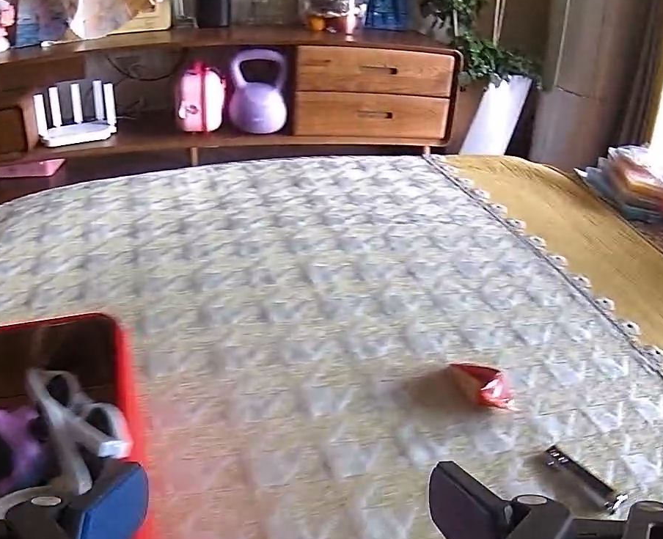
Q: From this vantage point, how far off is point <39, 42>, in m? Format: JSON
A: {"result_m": 1.57}
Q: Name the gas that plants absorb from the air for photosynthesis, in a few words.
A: Carbon dioxide
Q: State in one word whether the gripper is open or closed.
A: Open
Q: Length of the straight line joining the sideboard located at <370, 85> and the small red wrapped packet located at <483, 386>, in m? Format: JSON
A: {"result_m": 1.47}
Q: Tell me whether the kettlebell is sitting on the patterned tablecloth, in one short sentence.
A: No, the kettlebell is on the wooden cabinet's shelf.
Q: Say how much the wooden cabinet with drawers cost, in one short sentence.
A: I can't tell the cabinet's price from a photo.
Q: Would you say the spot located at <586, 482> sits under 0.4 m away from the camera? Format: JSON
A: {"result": true}
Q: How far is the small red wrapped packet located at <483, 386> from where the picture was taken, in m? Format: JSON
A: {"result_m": 0.32}
